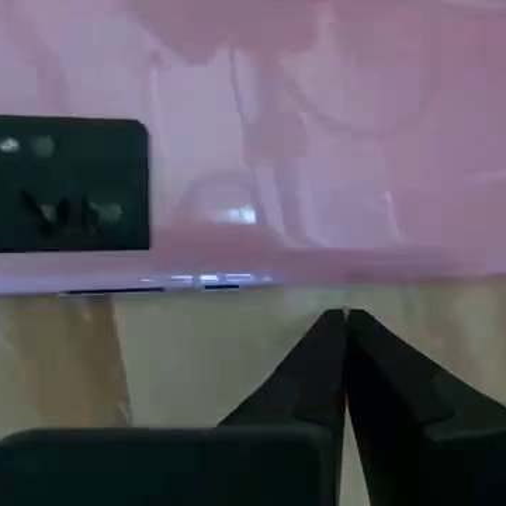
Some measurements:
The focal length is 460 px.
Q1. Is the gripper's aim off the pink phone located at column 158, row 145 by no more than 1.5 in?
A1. No.

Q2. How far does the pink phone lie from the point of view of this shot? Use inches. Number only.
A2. 3.8

